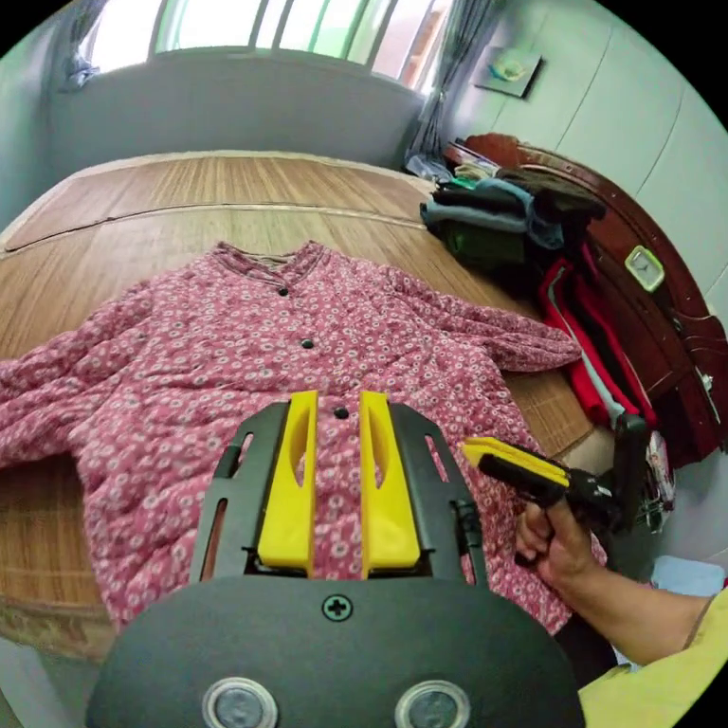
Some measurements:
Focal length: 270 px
From the camera's viewpoint, the farther of the surface at (240, 211) and the surface at (483, 297) is the surface at (483, 297).
The surface at (392, 280) appears at a camera distance of 0.514 metres.
Of the surface at (227, 534) and the surface at (152, 345), the one with the larger depth is the surface at (152, 345).
